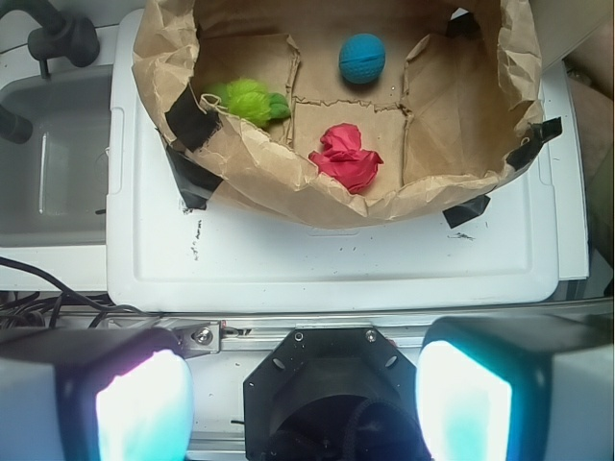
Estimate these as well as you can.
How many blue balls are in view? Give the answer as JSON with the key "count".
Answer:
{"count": 1}
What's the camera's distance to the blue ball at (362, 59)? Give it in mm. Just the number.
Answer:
262
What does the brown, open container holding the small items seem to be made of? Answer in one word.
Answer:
Paper
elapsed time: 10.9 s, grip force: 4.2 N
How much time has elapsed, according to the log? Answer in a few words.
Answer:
10.9 seconds
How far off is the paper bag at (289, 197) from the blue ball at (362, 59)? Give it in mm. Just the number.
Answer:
166
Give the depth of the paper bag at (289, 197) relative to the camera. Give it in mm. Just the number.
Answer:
175
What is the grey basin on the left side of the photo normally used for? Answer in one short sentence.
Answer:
It is normally used for washing things with water.
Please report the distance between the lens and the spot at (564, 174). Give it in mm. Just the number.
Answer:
288
